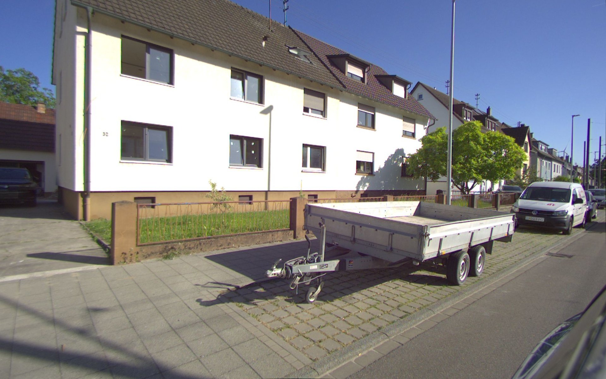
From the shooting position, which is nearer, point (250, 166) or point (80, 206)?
point (80, 206)

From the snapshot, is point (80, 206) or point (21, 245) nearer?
point (21, 245)

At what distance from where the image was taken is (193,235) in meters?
6.20

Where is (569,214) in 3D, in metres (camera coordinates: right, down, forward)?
(9.06, 0.91, 10.48)

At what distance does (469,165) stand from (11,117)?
27.5m

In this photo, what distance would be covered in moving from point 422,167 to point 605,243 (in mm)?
11467

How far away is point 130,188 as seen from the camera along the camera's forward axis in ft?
34.3

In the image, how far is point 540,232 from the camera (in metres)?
10.5

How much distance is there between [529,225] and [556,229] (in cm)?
89

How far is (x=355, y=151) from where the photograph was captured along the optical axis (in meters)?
18.2

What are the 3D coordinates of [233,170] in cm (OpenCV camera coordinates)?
(-271, -63, 1297)

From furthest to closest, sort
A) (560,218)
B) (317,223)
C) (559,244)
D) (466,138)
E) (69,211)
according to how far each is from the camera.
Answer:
(466,138)
(69,211)
(560,218)
(559,244)
(317,223)

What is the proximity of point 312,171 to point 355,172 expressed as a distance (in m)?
3.47

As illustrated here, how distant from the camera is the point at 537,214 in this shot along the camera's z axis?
35.5ft

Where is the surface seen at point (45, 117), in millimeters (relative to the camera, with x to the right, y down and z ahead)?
(-16510, -4287, 20382)

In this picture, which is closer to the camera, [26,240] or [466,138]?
[26,240]

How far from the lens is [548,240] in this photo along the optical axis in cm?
900

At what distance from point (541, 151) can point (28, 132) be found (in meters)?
61.7

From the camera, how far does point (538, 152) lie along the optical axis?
4883 cm

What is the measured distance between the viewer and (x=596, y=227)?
12.6m

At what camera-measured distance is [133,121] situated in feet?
34.7

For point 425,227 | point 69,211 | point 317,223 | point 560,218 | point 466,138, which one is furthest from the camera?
point 466,138

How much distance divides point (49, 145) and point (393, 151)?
70.7ft
